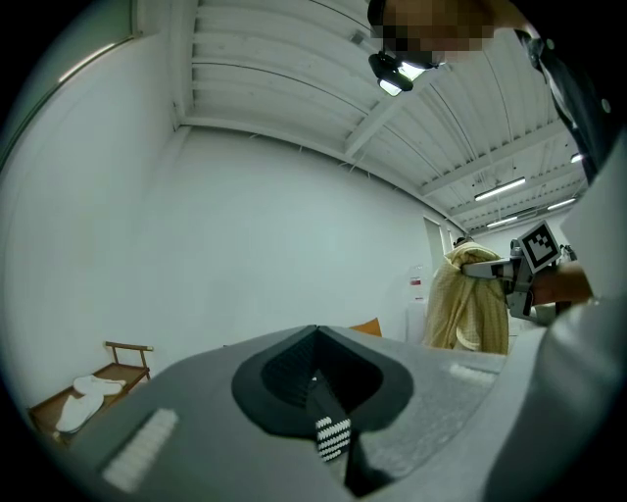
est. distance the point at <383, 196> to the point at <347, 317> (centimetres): 179
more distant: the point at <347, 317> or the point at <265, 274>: point at <347, 317>
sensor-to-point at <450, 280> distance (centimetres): 24
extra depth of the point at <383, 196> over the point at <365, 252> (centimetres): 42
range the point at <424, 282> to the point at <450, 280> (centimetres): 177
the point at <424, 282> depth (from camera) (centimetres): 158
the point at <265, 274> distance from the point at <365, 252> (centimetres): 110
